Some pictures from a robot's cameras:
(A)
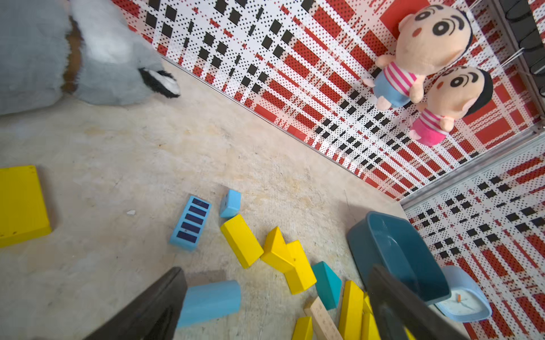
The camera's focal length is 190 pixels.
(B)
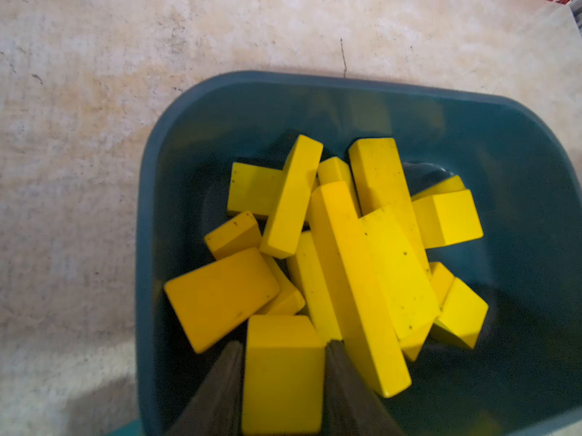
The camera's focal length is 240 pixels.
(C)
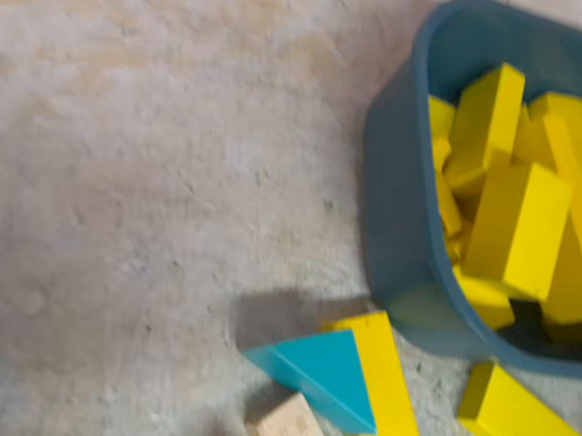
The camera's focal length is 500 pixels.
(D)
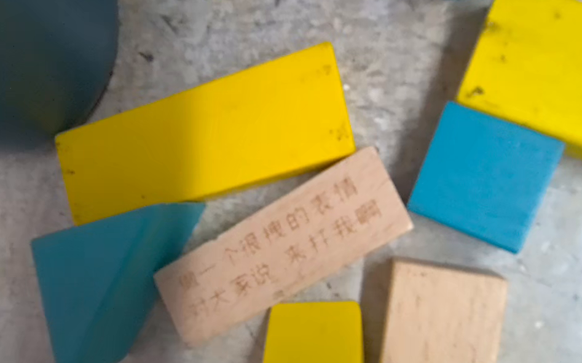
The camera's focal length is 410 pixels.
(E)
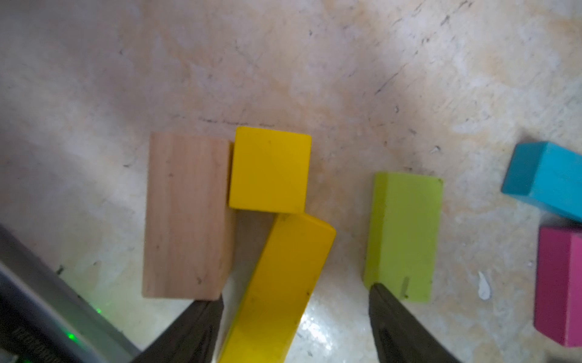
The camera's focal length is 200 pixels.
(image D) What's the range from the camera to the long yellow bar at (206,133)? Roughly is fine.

0.12 meters

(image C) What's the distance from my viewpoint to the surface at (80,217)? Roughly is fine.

0.21 meters

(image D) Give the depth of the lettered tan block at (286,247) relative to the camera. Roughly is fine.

0.11 meters

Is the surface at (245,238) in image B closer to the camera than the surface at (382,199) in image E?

no

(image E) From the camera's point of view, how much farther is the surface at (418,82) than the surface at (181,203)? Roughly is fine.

0.04 meters

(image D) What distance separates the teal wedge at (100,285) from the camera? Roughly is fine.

0.11 meters

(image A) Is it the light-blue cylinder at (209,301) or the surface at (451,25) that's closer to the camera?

the light-blue cylinder at (209,301)

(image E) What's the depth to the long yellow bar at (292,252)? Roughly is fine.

0.10 meters

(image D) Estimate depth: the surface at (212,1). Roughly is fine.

0.14 meters

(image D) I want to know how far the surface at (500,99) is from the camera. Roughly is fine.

0.10 meters

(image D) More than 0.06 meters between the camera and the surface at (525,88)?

yes

